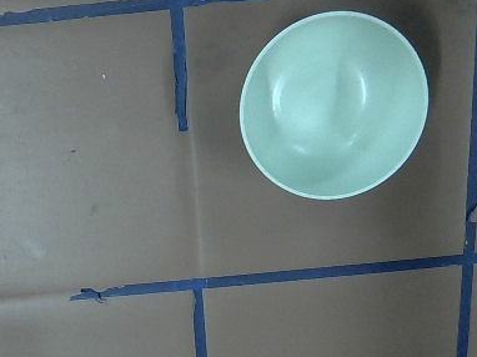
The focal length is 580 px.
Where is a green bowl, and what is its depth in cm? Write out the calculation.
Location: (336, 91)
Endpoints: (334, 11), (334, 199)
Size in pixels = 199 − 11 = 188 px
Physical size ≈ 13.8 cm
Distance from the camera = focal length × physical size ÷ size in pixels = 580 × 13.8 ÷ 188 = 42.6 cm
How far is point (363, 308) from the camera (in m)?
0.516
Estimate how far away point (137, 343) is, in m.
0.523
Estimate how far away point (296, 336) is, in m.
0.523
